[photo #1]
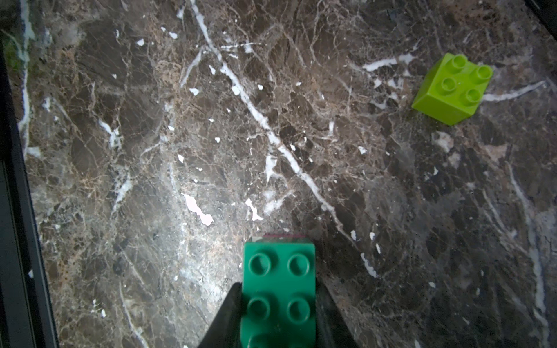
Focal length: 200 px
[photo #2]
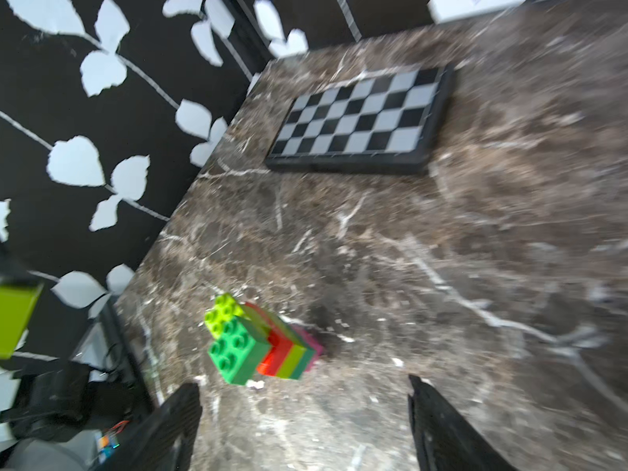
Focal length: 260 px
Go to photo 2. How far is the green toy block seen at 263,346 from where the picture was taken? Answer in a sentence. The estimated depth of the green toy block seen at 263,346 from the camera is 18.0 cm.
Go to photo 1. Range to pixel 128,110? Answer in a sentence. Pixel 128,110 has a depth from the camera of 16.9 cm.
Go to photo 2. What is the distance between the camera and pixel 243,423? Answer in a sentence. The range from the camera to pixel 243,423 is 30.9 cm.
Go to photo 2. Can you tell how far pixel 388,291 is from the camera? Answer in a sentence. The estimated depth of pixel 388,291 from the camera is 29.0 cm.
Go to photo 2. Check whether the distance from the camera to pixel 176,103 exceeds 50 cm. yes
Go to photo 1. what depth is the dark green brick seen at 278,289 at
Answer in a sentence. The distance from the camera to the dark green brick seen at 278,289 is 8.1 cm.
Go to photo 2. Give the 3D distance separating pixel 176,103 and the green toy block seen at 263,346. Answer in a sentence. The distance from pixel 176,103 to the green toy block seen at 263,346 is 65.4 cm.
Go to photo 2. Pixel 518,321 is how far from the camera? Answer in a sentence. In camera coordinates, pixel 518,321 has a depth of 22.5 cm.
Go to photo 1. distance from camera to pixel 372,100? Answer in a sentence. Seen from the camera, pixel 372,100 lies at a depth of 15.3 cm.
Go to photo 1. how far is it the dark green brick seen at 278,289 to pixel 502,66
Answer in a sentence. Taking depth into account, the dark green brick seen at 278,289 and pixel 502,66 are 22.0 cm apart.
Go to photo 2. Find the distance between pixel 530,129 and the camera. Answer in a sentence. The picture puts pixel 530,129 at a depth of 28.9 cm.
